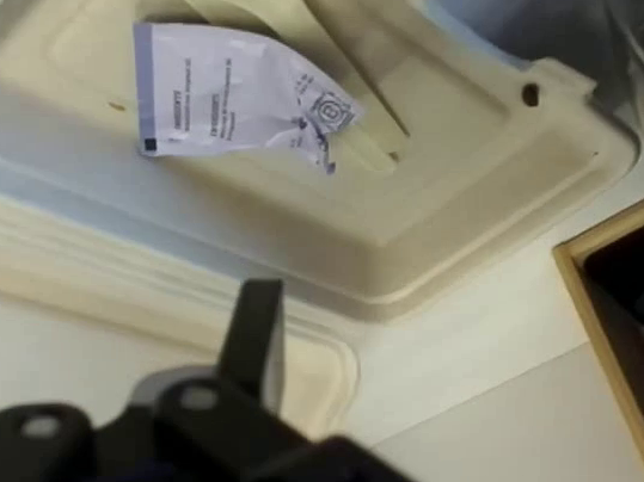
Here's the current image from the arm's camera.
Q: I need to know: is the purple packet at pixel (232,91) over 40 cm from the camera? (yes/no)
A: no
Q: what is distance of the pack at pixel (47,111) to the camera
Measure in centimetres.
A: 28 cm
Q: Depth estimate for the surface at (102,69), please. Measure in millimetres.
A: 276 mm
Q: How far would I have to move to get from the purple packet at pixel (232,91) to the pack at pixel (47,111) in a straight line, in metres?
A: 0.06 m
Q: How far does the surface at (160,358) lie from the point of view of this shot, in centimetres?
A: 38 cm
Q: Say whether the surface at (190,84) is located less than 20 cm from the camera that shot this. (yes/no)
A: no
